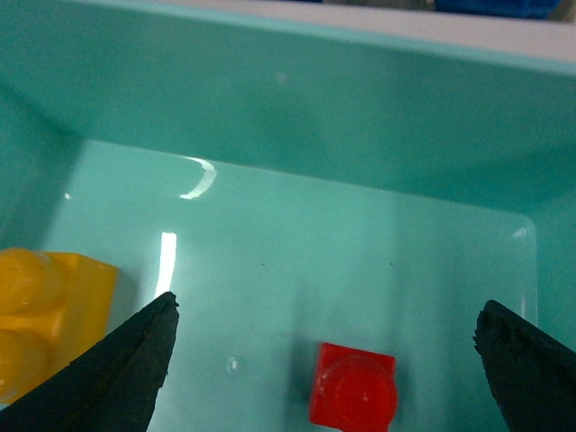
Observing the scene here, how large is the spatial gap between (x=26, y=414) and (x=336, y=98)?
13.0cm

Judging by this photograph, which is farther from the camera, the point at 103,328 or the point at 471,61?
the point at 103,328

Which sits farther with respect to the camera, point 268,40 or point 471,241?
point 471,241

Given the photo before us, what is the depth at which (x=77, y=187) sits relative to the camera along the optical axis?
0.205 metres

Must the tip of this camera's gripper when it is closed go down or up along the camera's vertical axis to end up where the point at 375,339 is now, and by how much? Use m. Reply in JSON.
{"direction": "down", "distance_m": 0.035}

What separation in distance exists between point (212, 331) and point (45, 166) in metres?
0.139

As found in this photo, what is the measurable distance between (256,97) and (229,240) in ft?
0.259

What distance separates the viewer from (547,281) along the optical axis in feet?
0.573

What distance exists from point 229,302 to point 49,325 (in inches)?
3.05

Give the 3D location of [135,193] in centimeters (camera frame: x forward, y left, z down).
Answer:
(20.4, 9.1, -1.8)

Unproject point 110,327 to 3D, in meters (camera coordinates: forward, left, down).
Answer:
(0.183, 0.094, 0.052)

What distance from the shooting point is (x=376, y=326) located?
182 mm

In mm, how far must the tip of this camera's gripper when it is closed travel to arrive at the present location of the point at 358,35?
86

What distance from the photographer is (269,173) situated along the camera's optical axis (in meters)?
0.207

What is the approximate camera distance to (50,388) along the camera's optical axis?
0.066 meters

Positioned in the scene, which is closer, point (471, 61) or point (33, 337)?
point (471, 61)

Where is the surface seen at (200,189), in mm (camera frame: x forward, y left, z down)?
(204, 54, -20)

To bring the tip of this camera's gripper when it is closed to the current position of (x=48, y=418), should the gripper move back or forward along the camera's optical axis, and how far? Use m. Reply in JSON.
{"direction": "back", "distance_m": 0.041}

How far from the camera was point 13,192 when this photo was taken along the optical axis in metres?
0.200

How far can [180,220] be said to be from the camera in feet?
0.653

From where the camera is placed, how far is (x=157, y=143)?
0.202 meters

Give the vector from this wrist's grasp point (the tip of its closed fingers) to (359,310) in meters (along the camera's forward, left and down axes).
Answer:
(0.083, -0.023, 0.021)

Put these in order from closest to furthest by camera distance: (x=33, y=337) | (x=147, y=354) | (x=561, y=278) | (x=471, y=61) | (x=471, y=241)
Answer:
1. (x=147, y=354)
2. (x=471, y=61)
3. (x=33, y=337)
4. (x=561, y=278)
5. (x=471, y=241)

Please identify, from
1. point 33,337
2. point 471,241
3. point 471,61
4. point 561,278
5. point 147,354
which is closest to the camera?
point 147,354

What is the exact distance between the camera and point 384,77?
0.127 meters

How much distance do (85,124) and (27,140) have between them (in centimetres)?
3.7

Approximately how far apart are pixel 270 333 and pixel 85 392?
12.1 cm
